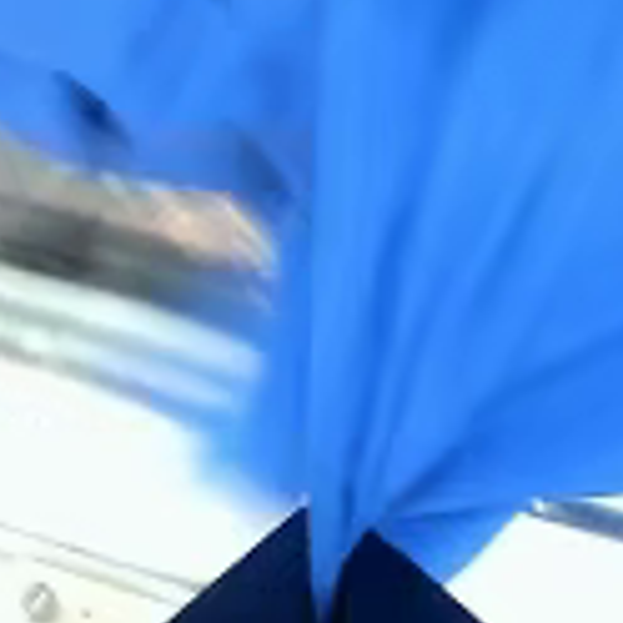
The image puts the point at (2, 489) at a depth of 55.5 centimeters.
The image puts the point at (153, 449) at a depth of 52.0 centimeters.
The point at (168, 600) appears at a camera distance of 53.0 centimeters.
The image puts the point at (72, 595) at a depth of 54.7 centimeters.
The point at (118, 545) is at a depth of 53.6 centimeters.
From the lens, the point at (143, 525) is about 53.0 centimeters away.
